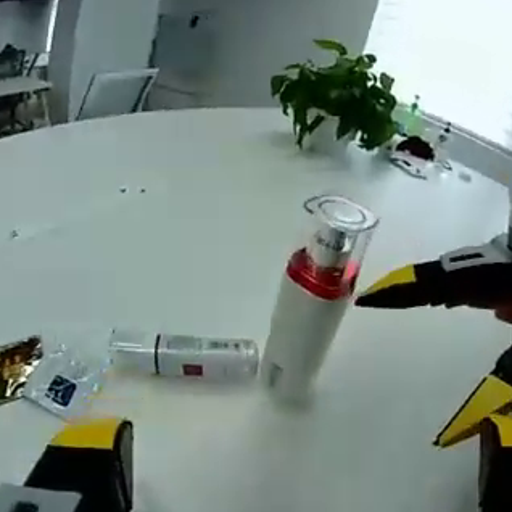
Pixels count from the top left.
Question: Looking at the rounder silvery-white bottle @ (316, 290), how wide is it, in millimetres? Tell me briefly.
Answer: Something like 43 millimeters.

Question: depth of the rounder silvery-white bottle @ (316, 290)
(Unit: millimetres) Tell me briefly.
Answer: About 201 millimeters from the camera.

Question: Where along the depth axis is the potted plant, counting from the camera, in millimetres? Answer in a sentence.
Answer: Its depth is about 801 millimeters.

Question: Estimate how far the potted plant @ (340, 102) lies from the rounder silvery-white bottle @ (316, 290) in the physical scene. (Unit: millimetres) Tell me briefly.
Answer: Around 752 millimeters.

